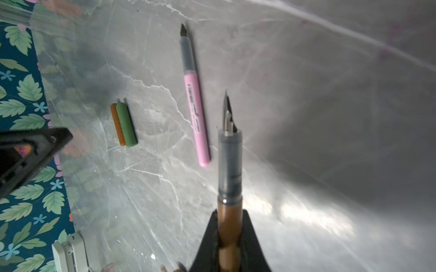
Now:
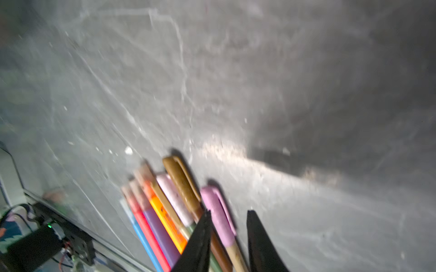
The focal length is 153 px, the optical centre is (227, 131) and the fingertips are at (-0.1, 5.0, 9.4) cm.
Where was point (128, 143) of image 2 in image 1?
[152, 251]
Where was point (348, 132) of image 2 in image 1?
out of view
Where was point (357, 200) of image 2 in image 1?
out of view
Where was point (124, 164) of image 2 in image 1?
[150, 266]
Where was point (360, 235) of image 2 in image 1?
out of view
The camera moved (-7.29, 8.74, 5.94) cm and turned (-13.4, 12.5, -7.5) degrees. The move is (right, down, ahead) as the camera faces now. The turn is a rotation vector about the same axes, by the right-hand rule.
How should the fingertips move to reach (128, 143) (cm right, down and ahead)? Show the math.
Same point in image 1: (152, 251)
Lens distortion: small, but non-square pixels can throw off triangulation
Depth ≈ 18.0 cm
Right of the camera ≈ -11.9 cm
Down from the camera ≈ 1.4 cm
Offset = (right, down, depth) − fingertips = (-11.9, 1.4, 18.0) − (-0.1, 5.0, 9.4) = (-11.8, -3.6, 8.6) cm
Would closing now pinch that exact spot? no
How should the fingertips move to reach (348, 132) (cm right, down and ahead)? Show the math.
Same point in image 1: out of view, so can't triangulate
Depth ≈ 9.7 cm
Right of the camera = (x − centre x) × depth / focal length = (348 − 227) × 9.7 / 153 = 7.7 cm
Down from the camera = (y − centre y) × depth / focal length = (132 − 131) × 9.7 / 153 = 0.1 cm
Offset = (right, down, depth) − fingertips = (7.7, 0.1, 9.7) − (-0.1, 5.0, 9.4) = (7.8, -4.9, 0.3) cm
Would closing now pinch that exact spot? no
